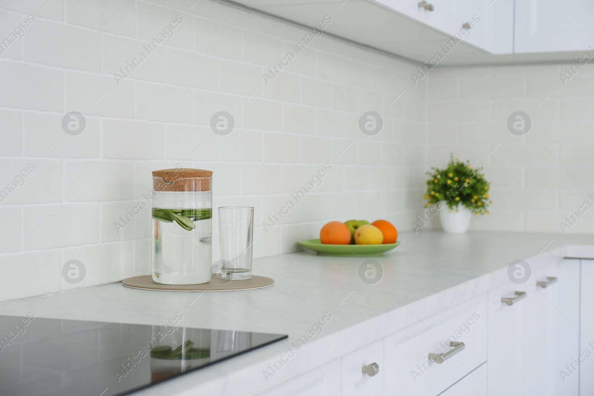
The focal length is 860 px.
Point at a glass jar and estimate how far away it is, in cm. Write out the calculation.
Pixel: (182, 226)
Edges: (182, 283), (183, 168)
Apparent size = √((183 − 182)² + (283 − 168)²) = 115 px
Actual size ≈ 24.2 cm
Distance = focal length × actual size / apparent size = 860 × 24.2 / 115 = 181.0 cm
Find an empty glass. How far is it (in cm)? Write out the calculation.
Pixel: (236, 241)
Edges: (236, 206), (236, 278)
Apparent size = 278 − 206 = 72 px
Actual size ≈ 15.9 cm
Distance = focal length × actual size / apparent size = 860 × 15.9 / 72 = 189.9 cm
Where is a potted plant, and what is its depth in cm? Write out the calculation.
Pixel: (457, 194)
Edges: (453, 155), (460, 232)
Apparent size = √((460 − 453)² + (232 − 155)²) = 77 px
Actual size ≈ 26.8 cm
Distance = focal length × actual size / apparent size = 860 × 26.8 / 77 = 299.3 cm
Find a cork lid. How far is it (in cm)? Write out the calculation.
Pixel: (182, 180)
Edges: (153, 180), (210, 179)
Apparent size = √((210 − 153)² + (180 − 179)²) = 57 px
Actual size ≈ 12.1 cm
Distance = focal length × actual size / apparent size = 860 × 12.1 / 57 = 182.6 cm
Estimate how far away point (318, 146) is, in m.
2.522
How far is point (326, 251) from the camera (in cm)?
231.1
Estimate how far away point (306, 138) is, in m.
2.467
